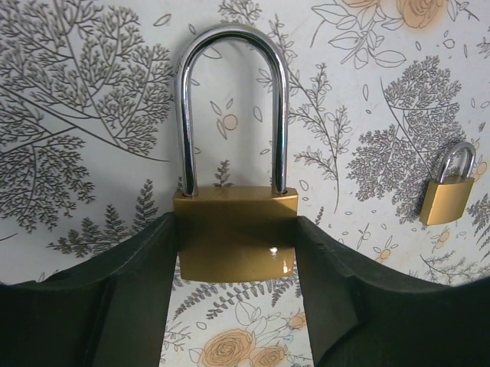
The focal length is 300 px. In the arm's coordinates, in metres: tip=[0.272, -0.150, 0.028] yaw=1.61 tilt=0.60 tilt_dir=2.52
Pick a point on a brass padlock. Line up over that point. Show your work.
Brass padlock: pixel (235, 229)
Spot straight below the gripper: (236, 222)
Gap right in the picture ≈ -0.005 m
Gap up in the picture ≈ 0.003 m
Picture right, in the arm's axes = (cos(yaw), sin(yaw)) = (cos(1.61), sin(1.61)) = (-0.039, 0.999)
Picture up, in the arm's axes = (-sin(yaw), cos(yaw)) = (-0.999, -0.039)
Move = gap right · picture right + gap up · picture up = -0.005 · (-0.039, 0.999) + 0.003 · (-0.999, -0.039) = (-0.003, -0.005) m
New position = tip + move = (0.272, -0.150) + (-0.003, -0.005) = (0.269, -0.155) m
Distance to move = √((-0.003)² + (-0.005)²) = 0.006 m
Lined up already (within 0.02 m)? 0.006 < 0.02, so yes
